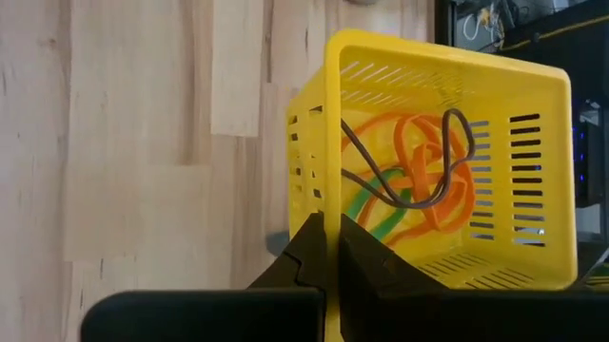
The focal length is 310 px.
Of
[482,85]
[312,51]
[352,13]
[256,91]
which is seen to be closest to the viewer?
[482,85]

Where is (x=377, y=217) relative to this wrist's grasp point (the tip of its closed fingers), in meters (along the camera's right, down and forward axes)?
(0.031, 0.006, 0.060)

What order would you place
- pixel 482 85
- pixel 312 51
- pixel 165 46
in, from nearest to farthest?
1. pixel 482 85
2. pixel 165 46
3. pixel 312 51

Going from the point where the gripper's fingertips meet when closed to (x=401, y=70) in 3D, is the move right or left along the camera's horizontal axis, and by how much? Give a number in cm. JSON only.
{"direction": "right", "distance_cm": 2.8}

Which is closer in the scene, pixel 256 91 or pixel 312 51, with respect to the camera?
pixel 256 91

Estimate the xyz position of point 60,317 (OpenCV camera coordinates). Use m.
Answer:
(-0.154, 0.092, 0.195)

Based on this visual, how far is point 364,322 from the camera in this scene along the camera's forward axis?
0.221 feet

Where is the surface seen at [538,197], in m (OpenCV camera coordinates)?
(0.130, 0.013, 0.168)

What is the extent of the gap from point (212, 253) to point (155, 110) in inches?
4.67

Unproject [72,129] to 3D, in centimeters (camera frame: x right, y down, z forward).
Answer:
(-15.0, -2.9, 20.0)

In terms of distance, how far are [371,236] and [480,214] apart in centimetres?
14.2

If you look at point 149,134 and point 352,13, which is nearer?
point 149,134

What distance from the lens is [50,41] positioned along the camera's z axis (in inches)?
7.68

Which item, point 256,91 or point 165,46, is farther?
point 256,91

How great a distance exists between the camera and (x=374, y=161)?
0.554 ft

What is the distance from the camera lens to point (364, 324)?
67mm

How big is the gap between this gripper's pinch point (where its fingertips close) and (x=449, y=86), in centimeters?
8.8

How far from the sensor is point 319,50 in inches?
12.20

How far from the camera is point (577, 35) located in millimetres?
1694

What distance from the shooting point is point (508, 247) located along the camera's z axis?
18.1 centimetres

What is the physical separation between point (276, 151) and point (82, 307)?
18.2 centimetres

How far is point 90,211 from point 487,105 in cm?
25.8

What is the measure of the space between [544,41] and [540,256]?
7.383 feet

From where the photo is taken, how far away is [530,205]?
0.17 meters

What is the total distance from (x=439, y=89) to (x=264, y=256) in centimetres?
19.6

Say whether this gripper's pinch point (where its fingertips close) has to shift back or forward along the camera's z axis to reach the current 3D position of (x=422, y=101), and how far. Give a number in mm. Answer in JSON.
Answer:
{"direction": "forward", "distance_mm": 51}

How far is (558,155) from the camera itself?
0.16 meters
